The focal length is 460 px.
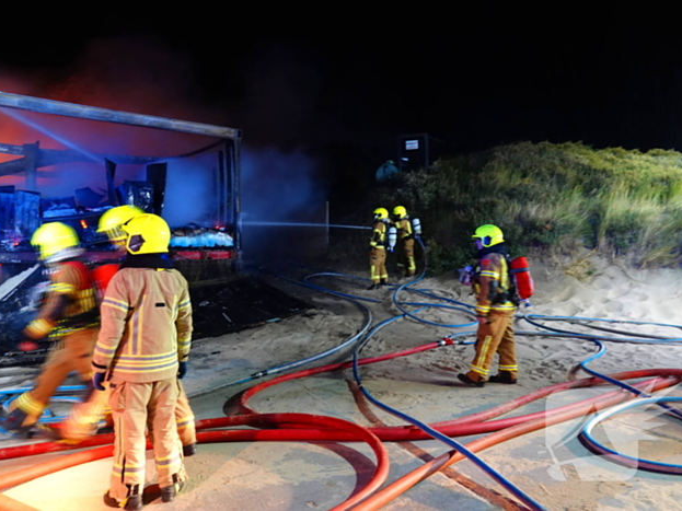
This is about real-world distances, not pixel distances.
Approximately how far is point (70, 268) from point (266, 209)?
13240 mm

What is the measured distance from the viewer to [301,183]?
17338 mm

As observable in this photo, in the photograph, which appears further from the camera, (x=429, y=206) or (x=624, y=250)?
(x=429, y=206)

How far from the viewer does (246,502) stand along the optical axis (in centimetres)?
257

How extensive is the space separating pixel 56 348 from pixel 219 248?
217 inches

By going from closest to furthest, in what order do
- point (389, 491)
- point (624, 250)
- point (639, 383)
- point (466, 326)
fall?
point (389, 491) → point (639, 383) → point (466, 326) → point (624, 250)

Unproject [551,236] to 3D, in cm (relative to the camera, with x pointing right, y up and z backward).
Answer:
(418, 37, -916)

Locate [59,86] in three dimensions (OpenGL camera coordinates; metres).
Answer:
(-11.07, 6.63, -17.80)

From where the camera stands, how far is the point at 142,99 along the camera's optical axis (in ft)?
59.0

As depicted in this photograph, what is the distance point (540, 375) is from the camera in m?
4.76

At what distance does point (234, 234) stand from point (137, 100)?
12.0 m

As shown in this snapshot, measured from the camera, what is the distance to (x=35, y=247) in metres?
7.10

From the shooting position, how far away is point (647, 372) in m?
4.25

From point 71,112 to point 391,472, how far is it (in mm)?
7249

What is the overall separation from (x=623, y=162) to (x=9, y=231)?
51.9 ft

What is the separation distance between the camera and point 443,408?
391 centimetres

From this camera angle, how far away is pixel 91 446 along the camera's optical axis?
10.3 ft

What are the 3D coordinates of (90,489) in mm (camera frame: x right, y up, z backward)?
(-1482, -1384, -2676)

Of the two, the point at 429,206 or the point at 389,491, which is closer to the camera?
the point at 389,491

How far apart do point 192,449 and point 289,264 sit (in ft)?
34.1

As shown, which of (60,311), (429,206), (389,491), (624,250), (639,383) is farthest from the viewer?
(429,206)

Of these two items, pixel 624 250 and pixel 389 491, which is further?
pixel 624 250

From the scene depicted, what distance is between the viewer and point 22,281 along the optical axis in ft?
23.6
